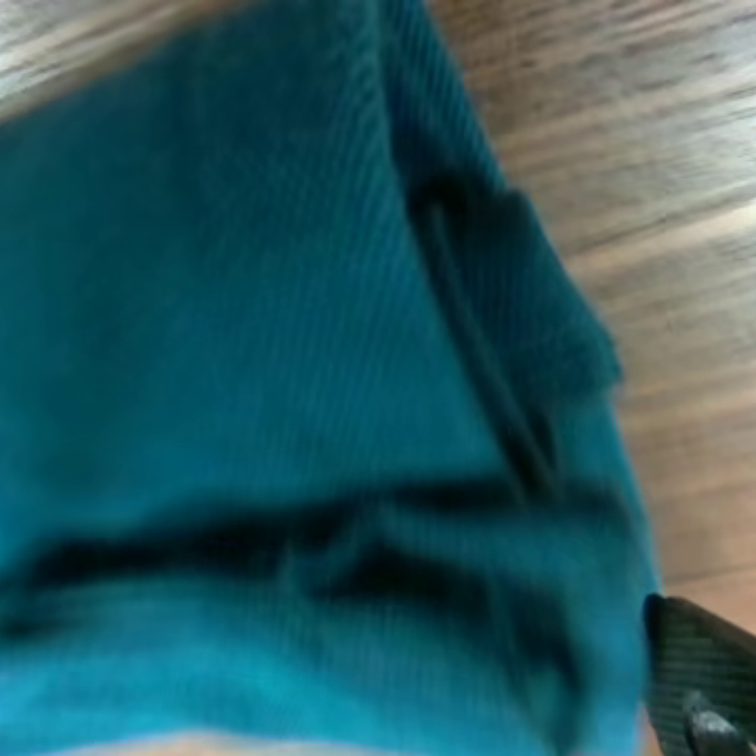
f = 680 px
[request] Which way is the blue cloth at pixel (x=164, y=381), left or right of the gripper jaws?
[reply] left
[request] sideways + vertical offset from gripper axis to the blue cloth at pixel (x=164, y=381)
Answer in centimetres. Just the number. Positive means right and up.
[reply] -2, 3
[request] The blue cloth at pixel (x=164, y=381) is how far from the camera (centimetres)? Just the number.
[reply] 10
